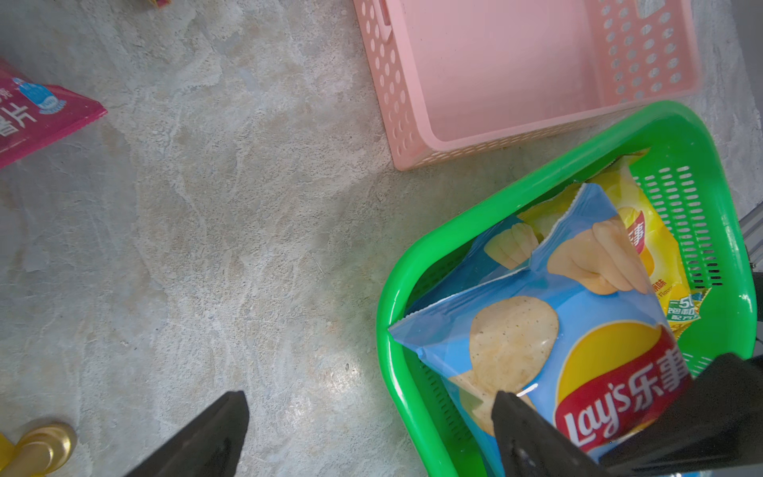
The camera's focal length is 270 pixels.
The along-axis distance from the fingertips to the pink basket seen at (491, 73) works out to 28 centimetres.
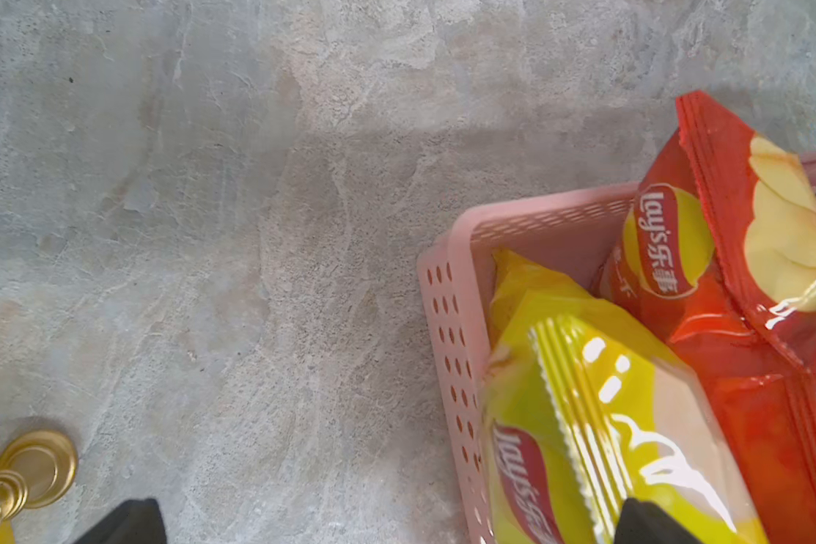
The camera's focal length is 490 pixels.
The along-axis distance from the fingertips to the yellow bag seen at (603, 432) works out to 3 centimetres.
